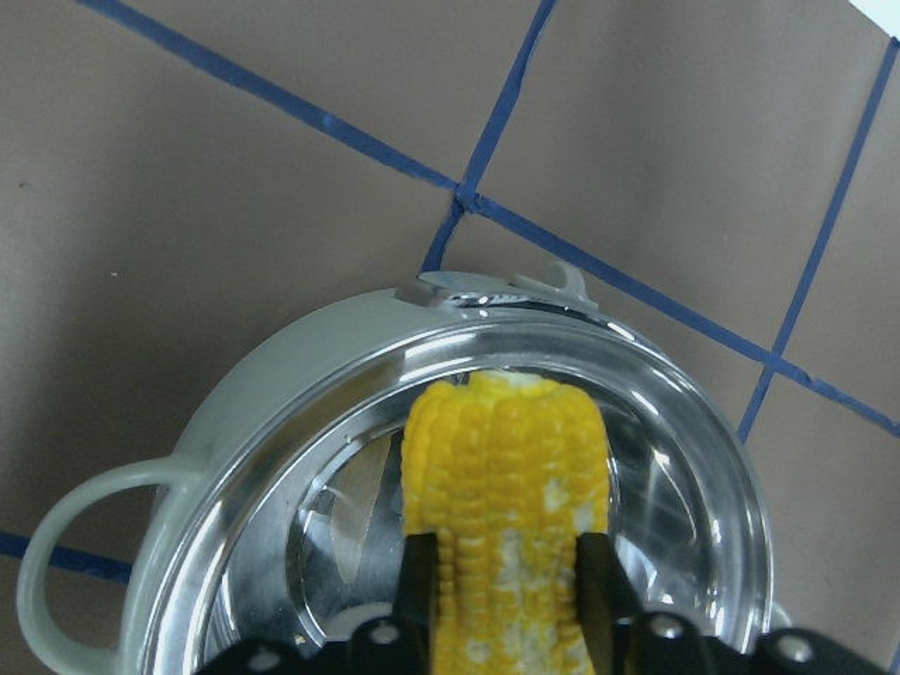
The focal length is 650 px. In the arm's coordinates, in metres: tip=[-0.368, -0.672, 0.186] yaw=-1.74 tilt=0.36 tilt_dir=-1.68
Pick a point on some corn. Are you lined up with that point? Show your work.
Corn: pixel (504, 450)
Where the gripper would land: (494, 564)
Offset right in the image ≈ 0.005 m
Offset up in the image ≈ 0.028 m
Image right, in the arm's axes = (cos(yaw), sin(yaw)) = (cos(-1.74), sin(-1.74)) = (-0.168, -0.986)
Image up, in the arm's axes = (-sin(yaw), cos(yaw)) = (0.986, -0.168)
Move = offset right × image right + offset up × image up = 0.005 × (-0.168, -0.986) + 0.028 × (0.986, -0.168) = (0.027, -0.010) m
New position = tip + move = (-0.368, -0.672) + (0.027, -0.010) = (-0.341, -0.682) m
Length of the move = √(0.027² + (-0.010)²) = 0.029 m
Lined up (within 0.02 m)? 0.029 ≥ 0.02, so no
